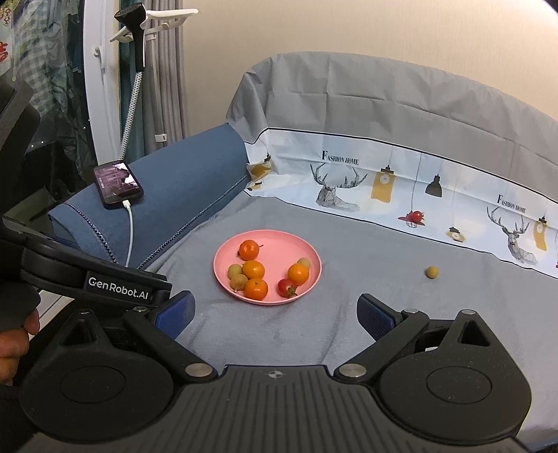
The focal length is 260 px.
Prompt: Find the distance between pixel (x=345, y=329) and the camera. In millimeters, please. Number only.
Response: 387

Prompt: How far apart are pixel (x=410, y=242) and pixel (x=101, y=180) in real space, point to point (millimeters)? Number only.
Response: 701

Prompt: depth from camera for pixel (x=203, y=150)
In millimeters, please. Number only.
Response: 634

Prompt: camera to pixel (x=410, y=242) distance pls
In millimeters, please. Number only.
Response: 588

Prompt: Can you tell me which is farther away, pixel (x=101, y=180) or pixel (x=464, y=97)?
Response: pixel (x=464, y=97)

